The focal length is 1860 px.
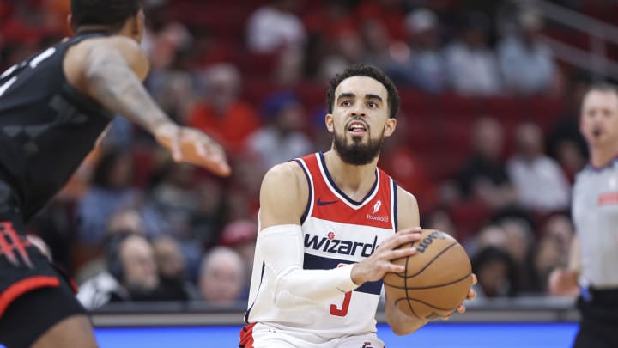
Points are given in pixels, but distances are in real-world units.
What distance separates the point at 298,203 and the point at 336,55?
16.9 meters

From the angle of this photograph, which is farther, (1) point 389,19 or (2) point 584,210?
(1) point 389,19

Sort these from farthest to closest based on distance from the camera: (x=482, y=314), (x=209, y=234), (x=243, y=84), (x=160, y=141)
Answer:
(x=243, y=84)
(x=209, y=234)
(x=482, y=314)
(x=160, y=141)

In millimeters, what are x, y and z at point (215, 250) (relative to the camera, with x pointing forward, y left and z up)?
(16578, 840, -682)

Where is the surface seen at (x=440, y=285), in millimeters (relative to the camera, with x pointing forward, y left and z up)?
(8016, -569, -482)

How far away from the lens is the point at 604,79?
30.1 m

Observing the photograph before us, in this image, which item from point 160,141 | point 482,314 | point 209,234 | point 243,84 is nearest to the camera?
point 160,141

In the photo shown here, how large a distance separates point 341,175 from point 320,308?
2.31ft

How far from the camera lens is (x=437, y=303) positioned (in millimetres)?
8102

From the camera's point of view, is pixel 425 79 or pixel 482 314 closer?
pixel 482 314

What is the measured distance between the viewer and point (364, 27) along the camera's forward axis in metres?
27.5

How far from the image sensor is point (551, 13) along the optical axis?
32281 millimetres

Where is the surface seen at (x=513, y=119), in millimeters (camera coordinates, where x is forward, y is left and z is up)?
(28234, -3115, 823)

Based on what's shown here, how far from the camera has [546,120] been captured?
28.4 meters

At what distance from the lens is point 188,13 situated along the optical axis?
27172mm

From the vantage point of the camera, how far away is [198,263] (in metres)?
18.7

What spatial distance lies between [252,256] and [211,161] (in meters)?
11.4

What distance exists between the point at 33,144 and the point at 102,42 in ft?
1.62

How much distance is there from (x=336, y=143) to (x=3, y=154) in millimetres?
2076

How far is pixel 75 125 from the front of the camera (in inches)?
295

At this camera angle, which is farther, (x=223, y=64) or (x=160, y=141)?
(x=223, y=64)

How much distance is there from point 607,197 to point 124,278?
527 centimetres

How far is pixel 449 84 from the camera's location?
28.2 meters
